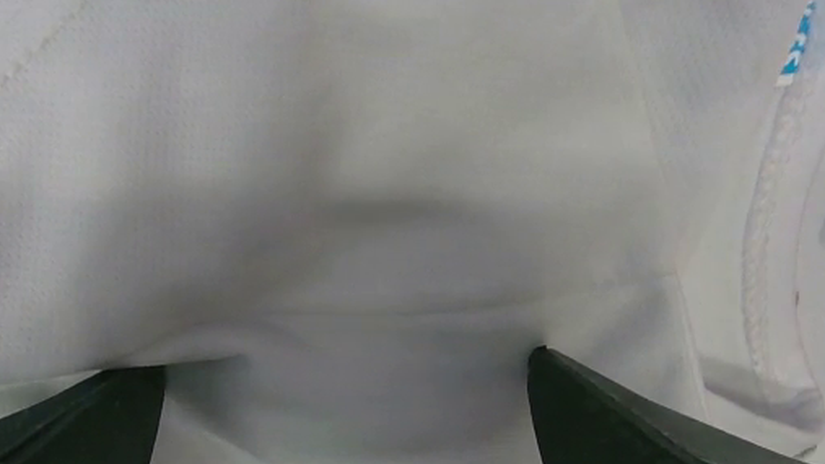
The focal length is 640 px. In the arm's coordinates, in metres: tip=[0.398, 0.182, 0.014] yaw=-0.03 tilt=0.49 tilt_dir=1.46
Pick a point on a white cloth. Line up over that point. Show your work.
White cloth: at (332, 148)
Spot straight below the gripper: (342, 365)
Error right in the picture ≈ -0.002 m
Error up in the picture ≈ 0.051 m
Picture right, in the arm's axes = (cos(yaw), sin(yaw)) = (cos(-0.03), sin(-0.03)) = (1.000, -0.030)
Picture up, in the arm's axes = (-sin(yaw), cos(yaw)) = (0.030, 1.000)
Move = error right × picture right + error up × picture up = -0.002 × (1.000, -0.030) + 0.051 × (0.030, 1.000) = (0.000, 0.051) m
Goal = tip + move = (0.398, 0.182) + (0.000, 0.051) = (0.398, 0.233) m
Length of the move = √(0.000² + 0.051²) = 0.051 m
Lined up to begin with (within 0.02 m)? 0.051 ≥ 0.02, so no
